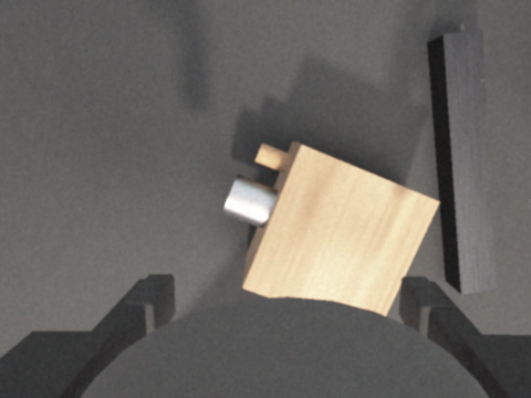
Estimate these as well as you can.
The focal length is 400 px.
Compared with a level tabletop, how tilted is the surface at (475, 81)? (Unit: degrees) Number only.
0
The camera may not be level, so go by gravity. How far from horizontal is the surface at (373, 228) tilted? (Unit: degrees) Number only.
0
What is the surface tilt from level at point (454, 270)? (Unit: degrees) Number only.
89
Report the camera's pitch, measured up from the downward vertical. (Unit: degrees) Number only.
11
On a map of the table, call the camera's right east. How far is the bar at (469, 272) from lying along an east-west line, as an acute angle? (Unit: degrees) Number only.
81
